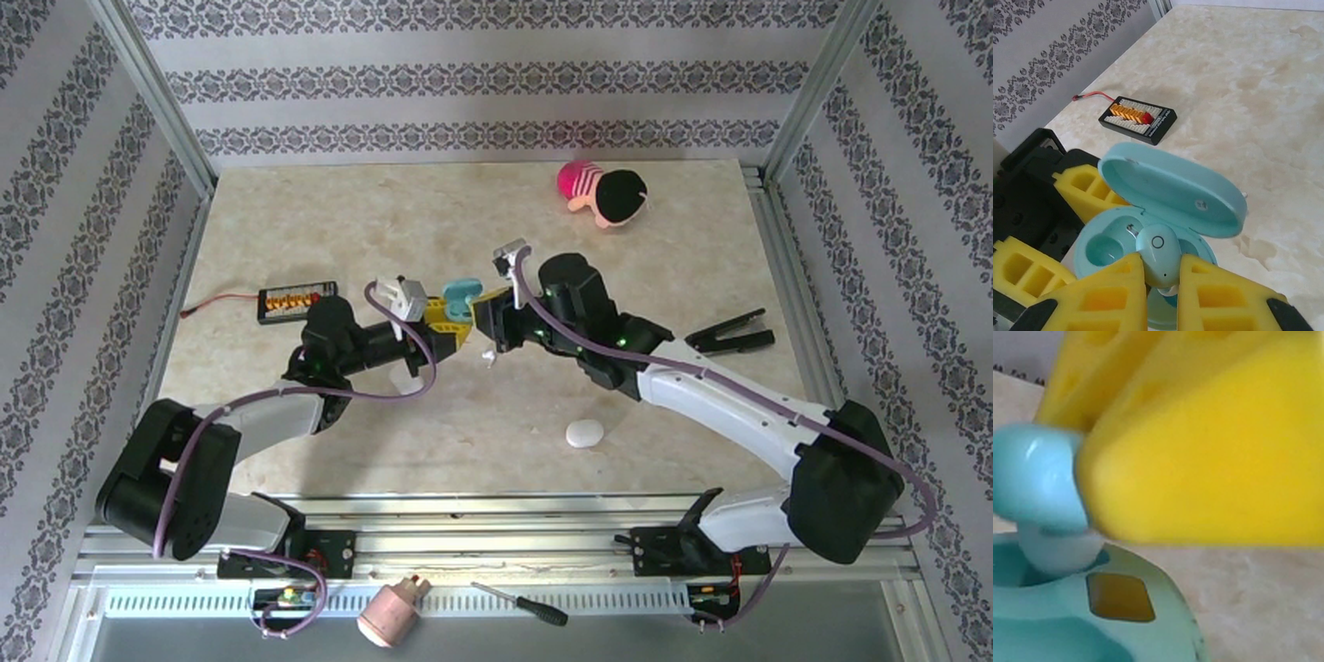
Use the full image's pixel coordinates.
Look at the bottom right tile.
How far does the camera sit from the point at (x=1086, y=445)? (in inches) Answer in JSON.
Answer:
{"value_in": 3.3}
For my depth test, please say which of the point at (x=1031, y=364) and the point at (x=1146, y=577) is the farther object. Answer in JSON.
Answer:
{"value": "point at (x=1031, y=364)"}
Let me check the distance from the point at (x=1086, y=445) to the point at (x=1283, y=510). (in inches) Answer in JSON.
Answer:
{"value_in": 1.0}
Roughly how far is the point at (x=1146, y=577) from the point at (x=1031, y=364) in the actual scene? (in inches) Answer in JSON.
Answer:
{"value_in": 28.6}
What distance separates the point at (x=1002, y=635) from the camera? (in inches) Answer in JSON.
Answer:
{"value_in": 3.0}
